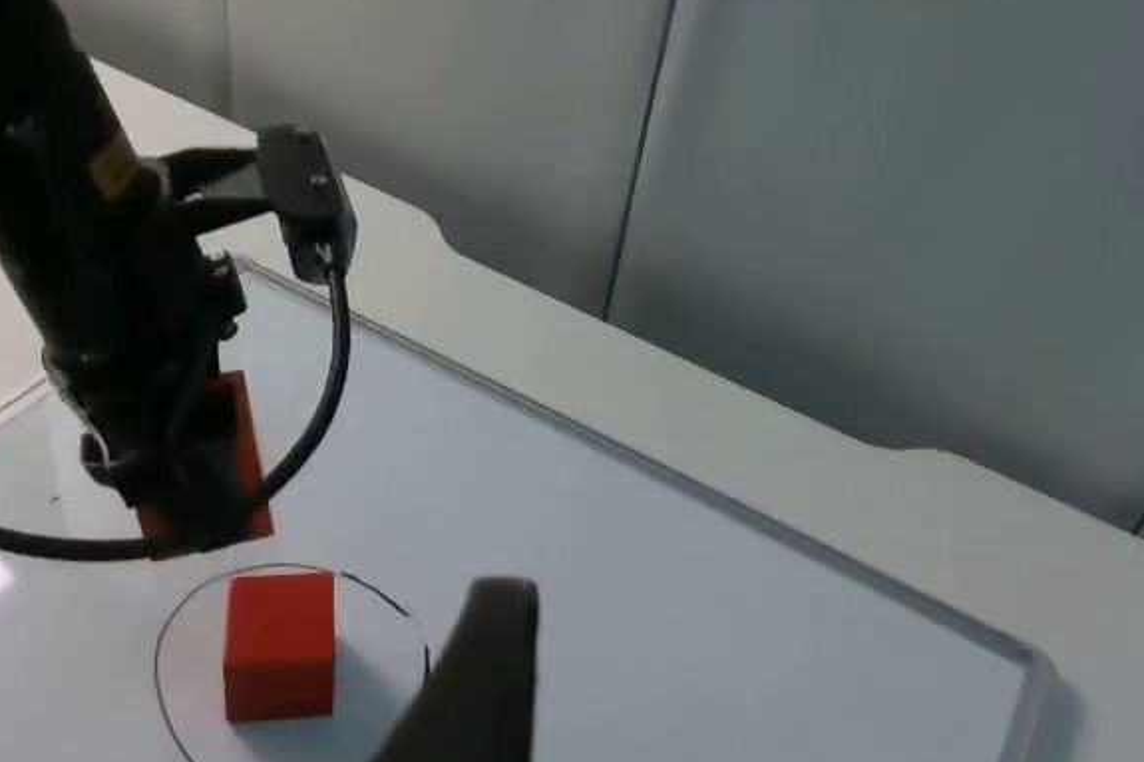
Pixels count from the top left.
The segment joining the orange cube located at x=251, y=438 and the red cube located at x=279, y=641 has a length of 14 centimeters.
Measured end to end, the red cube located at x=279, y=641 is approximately 7 centimeters.
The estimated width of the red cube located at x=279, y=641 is 5 centimeters.
